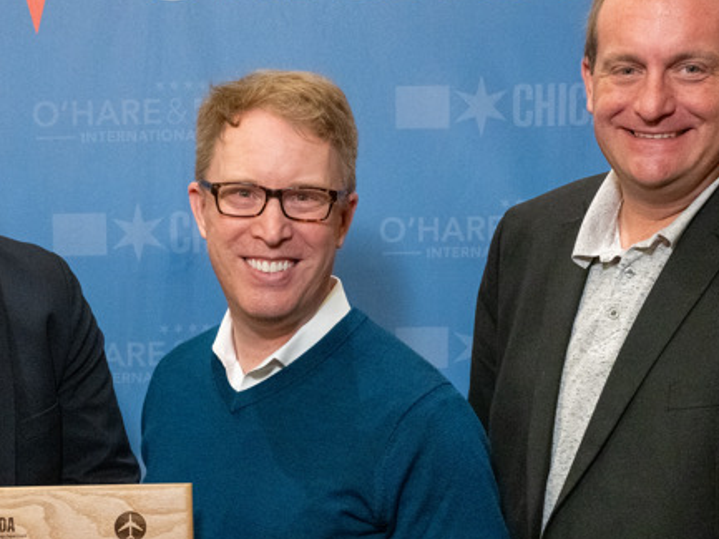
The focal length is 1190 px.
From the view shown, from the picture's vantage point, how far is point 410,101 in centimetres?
263

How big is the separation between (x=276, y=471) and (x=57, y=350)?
512 millimetres

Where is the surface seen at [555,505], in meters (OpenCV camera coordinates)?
(0.27, 0.33, 1.65)

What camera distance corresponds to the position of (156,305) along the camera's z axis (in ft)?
8.66

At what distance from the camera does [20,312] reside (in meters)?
1.81

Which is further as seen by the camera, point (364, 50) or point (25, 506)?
point (364, 50)

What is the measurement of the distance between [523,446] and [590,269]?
278 mm

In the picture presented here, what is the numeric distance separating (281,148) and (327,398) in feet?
1.08

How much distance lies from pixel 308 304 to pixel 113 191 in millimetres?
1137

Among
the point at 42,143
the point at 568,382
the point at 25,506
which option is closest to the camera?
the point at 25,506

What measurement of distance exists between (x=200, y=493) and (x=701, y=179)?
0.80 meters

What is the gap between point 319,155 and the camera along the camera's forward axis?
1.56 meters

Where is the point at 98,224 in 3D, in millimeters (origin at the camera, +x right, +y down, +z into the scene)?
(-576, -99, 2606)

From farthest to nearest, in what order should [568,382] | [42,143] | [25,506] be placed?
[42,143]
[568,382]
[25,506]

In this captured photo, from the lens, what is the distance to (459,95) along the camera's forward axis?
2.64 m

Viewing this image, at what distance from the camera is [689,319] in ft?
5.22

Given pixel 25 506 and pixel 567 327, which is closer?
pixel 25 506

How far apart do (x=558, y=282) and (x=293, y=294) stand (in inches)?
17.9

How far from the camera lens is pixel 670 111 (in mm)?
1617

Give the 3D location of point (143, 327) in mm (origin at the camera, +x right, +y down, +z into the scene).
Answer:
(-485, 130, 2642)

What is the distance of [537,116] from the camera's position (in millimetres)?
2662

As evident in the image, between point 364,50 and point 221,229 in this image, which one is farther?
point 364,50

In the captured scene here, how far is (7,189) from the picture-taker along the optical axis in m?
2.58
